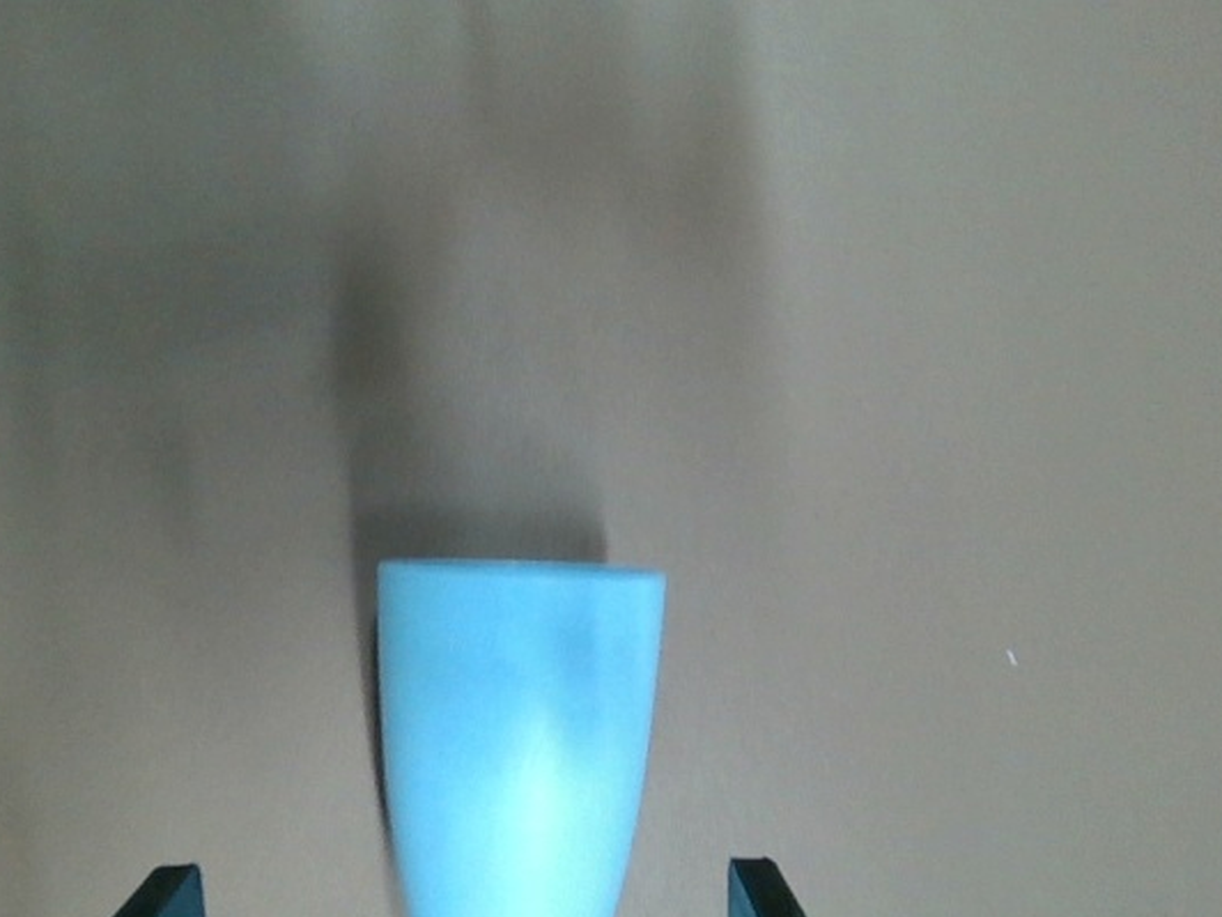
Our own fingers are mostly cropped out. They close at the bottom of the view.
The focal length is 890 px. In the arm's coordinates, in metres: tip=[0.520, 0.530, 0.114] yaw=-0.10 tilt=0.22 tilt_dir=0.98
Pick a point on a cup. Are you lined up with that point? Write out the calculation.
Cup: at (524, 759)
Where the gripper would land: (457, 813)
Error right in the picture ≈ 0.016 m
Error up in the picture ≈ 0.014 m
Picture right, in the arm's axes = (cos(yaw), sin(yaw)) = (cos(-0.10), sin(-0.10)) = (0.995, -0.100)
Picture up, in the arm's axes = (-sin(yaw), cos(yaw)) = (0.100, 0.995)
Move = error right × picture right + error up × picture up = 0.016 × (0.995, -0.100) + 0.014 × (0.100, 0.995) = (0.017, 0.012) m
Target = tip + move = (0.520, 0.530) + (0.017, 0.012) = (0.537, 0.542) m
Length of the move = √(0.017² + 0.012²) = 0.021 m
Lined up (within 0.02 m)? 0.021 ≥ 0.02, so no
